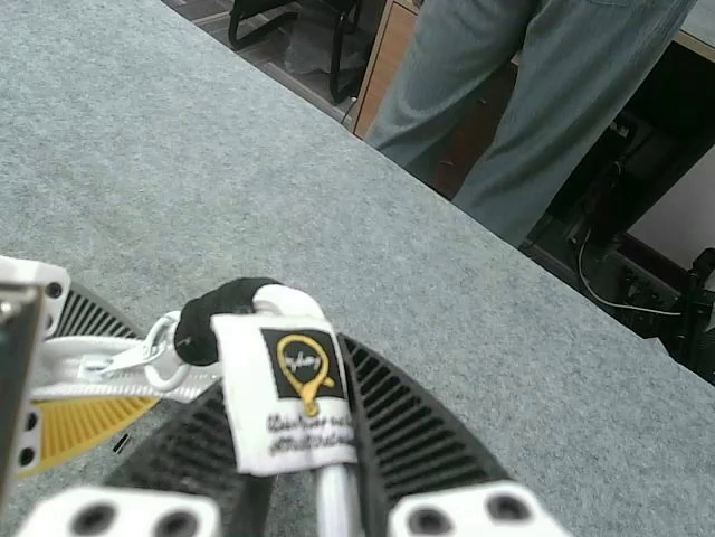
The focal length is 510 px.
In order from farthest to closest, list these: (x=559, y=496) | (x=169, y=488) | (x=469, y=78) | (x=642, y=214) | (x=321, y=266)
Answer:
(x=642, y=214)
(x=469, y=78)
(x=321, y=266)
(x=559, y=496)
(x=169, y=488)

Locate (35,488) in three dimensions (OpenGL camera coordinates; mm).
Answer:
(-190, -135, -303)

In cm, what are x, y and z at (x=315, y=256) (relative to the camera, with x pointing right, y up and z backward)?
(-3.3, 0.5, -45.7)

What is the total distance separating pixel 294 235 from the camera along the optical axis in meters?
0.466

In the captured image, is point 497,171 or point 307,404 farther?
point 497,171

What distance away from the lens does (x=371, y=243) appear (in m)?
0.483

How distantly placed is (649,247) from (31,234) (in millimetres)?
1723

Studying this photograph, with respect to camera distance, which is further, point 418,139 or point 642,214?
point 642,214

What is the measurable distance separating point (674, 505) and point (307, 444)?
0.427 m

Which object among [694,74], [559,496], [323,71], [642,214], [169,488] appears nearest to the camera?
[169,488]

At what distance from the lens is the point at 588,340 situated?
47.7 centimetres

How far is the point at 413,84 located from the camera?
0.940m

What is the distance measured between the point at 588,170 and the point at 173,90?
4.482ft

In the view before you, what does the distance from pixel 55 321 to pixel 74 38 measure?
0.506m

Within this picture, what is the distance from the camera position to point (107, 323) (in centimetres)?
20.2

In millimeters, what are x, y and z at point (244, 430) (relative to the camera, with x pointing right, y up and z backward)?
(-19, -30, -91)

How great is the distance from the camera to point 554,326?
478 millimetres

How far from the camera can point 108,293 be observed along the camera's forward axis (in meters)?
0.387

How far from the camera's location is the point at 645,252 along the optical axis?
1623mm

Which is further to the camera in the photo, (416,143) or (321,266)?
(416,143)

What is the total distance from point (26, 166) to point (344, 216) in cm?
28.3

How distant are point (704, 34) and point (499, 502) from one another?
133.9 cm

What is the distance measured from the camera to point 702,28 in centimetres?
109.4
